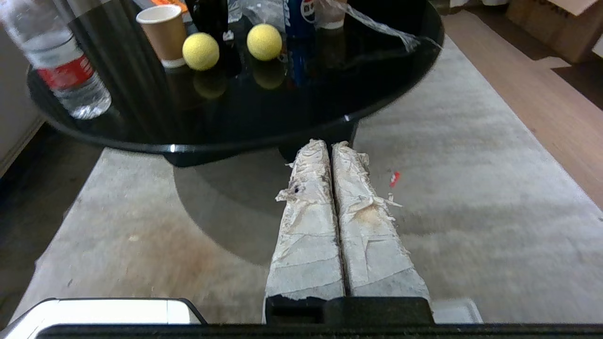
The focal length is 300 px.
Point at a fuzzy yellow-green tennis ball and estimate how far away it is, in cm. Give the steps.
Location: (264, 43)
Edges: (264, 24), (264, 60)
Size in pixels = 60 - 24 = 36 px
True size ≈ 6.5 cm
Distance from the camera = focal length · true size / size in pixels = 300 · 6.5 / 36 = 54.2 cm
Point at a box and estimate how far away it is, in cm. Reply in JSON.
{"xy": [562, 21], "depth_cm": 132.7}
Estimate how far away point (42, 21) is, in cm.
40.7
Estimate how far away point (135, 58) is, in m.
0.649
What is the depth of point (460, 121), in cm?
109.1
